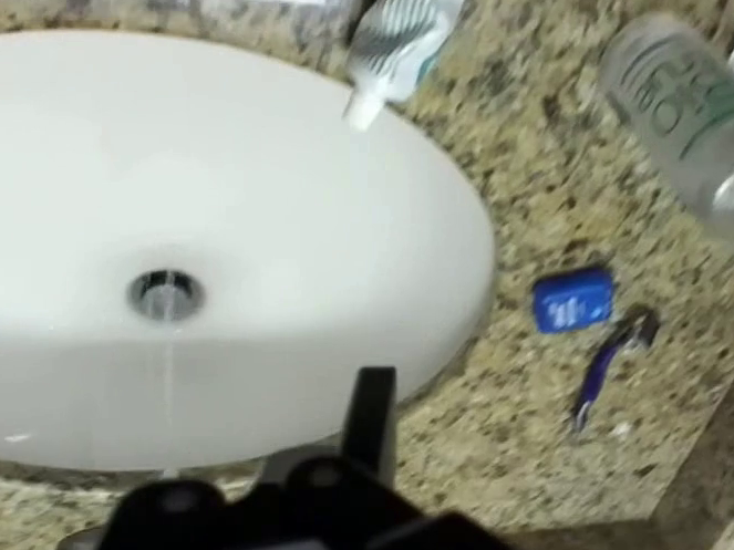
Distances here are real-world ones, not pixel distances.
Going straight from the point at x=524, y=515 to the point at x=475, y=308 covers 258 mm.
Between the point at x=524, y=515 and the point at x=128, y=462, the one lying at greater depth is the point at x=524, y=515.
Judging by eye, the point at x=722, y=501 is 618 mm from the camera.
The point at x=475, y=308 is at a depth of 528 mm.
